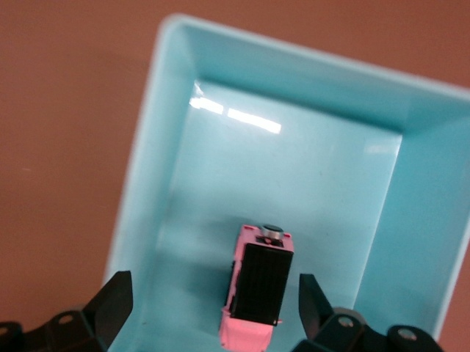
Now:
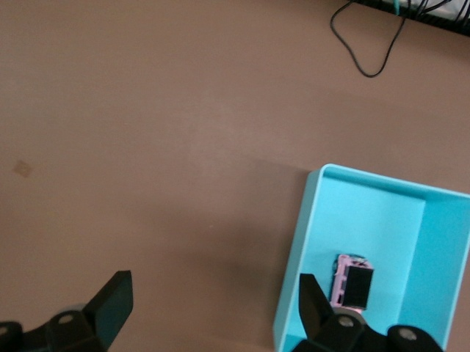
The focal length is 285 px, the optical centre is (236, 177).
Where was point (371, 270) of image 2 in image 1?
[291, 253]
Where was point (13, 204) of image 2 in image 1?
out of view
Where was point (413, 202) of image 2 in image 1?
[381, 137]
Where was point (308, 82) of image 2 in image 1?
out of view
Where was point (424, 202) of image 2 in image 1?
[399, 138]
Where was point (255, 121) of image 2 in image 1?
out of view
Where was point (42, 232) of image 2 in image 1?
out of view
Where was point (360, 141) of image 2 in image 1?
[292, 24]
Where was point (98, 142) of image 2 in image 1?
out of view
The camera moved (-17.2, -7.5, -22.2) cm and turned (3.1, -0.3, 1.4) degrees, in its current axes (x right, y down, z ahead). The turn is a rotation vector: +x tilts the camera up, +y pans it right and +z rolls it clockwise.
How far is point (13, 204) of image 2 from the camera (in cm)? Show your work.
Match in image 1: out of view, so can't triangulate
Estimated depth ≈ 51.0 cm
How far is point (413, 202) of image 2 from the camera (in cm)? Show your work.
Match in image 1: (381, 137)
Lens distortion: small
Corrected for the turn = (381, 137) rotated by (-3.1, 0.3, -1.4) degrees = (381, 149)
Parallax in y = 149 − 202 = -53 px
Pixels from centre = 149 − 177 = -28 px
Depth = (focal length × move down − pixels from centre × move ahead) / parallax = (285 × (-7.5) − (-28) × (-22.2)) / (-53) = (-2137.5 − 621.6) / (-53) = -2759.1 / (-53) = 52.1 cm
